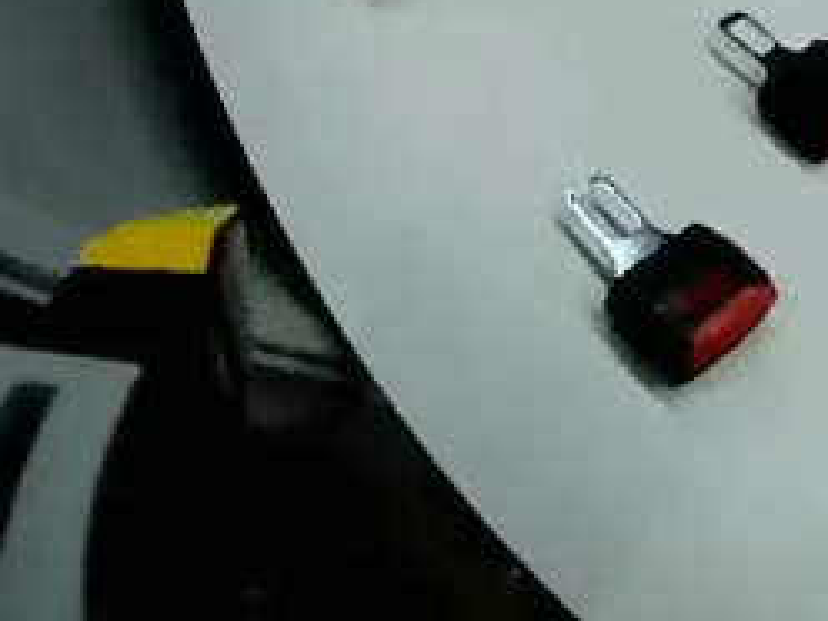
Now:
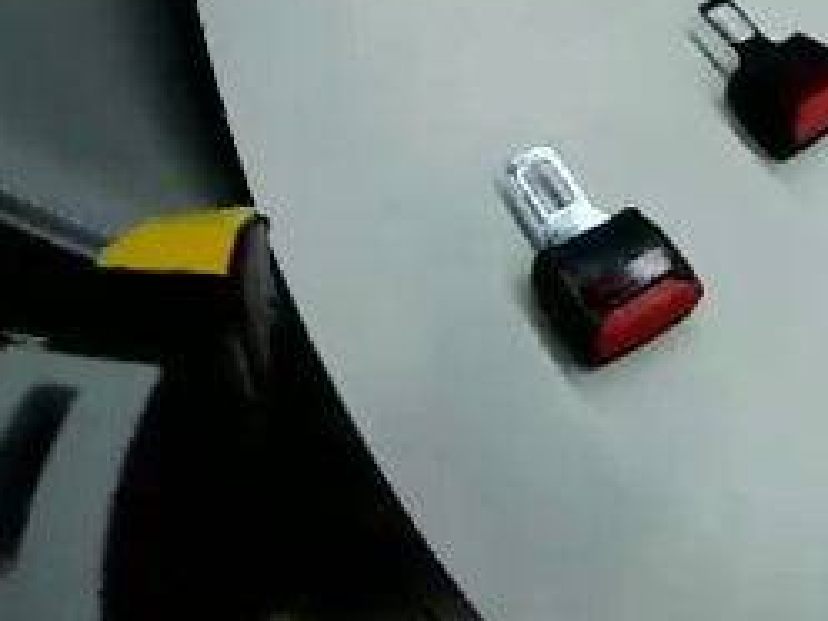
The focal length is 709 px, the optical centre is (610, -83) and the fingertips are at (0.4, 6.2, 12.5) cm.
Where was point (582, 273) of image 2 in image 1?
[663, 292]
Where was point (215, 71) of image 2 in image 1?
[233, 124]
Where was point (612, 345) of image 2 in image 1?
[702, 358]
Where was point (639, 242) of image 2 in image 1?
[712, 255]
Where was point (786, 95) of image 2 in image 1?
[819, 100]
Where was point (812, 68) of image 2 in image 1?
out of view
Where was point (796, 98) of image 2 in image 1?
out of view
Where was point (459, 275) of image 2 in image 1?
[529, 310]
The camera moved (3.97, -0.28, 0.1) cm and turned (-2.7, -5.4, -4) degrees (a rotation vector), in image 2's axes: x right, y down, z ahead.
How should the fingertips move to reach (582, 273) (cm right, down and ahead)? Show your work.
Same point in image 1: (663, 292)
Lens distortion: large, but it mostly cancels out here
With the camera's turn undone = (663, 292) rotated by (2.7, 5.4, 4) degrees = (704, 259)
Parallax in x = 704 − 582 = 122 px
Pixels from centre = 704 − 610 = 94 px
Depth = (focal length × move right − pixels from centre × move ahead) ÷ parallax = (709 × 3.97 − 94 × 0.1) ÷ 122 = (2814.73 − 9.4) ÷ 122 = 2805.33 ÷ 122 = 23.0 cm
Right of the camera ≈ -1.0 cm
Down from the camera ≈ 12.7 cm
Offset = (right, down, depth) − fingertips = (-1.0, 12.7, 23.0) − (0.4, 6.2, 12.5) = (-1.4, 6.5, 10.5) cm
Would closing now pinch that exact spot? no
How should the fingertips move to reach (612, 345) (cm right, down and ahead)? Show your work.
Same point in image 1: (702, 358)
Lens distortion: large, but it mostly cancels out here
With the camera's turn undone = (702, 358) rotated by (2.7, 5.4, 4) degrees = (738, 326)
Parallax in x = 738 − 612 = 126 px
Pixels from centre = 738 − 610 = 128 px
Depth = (focal length × move right − pixels from centre × move ahead) ÷ parallax = (709 × 3.97 − 128 × 0.1) ÷ 126 = (2814.73 − 12.8) ÷ 126 = 2801.93 ÷ 126 = 22.2 cm
Right of the camera ≈ 0.1 cm
Down from the camera ≈ 15.4 cm
Offset = (right, down, depth) − fingertips = (0.1, 15.4, 22.2) − (0.4, 6.2, 12.5) = (-0.3, 9.2, 9.7) cm
Would closing now pinch that exact spot? no
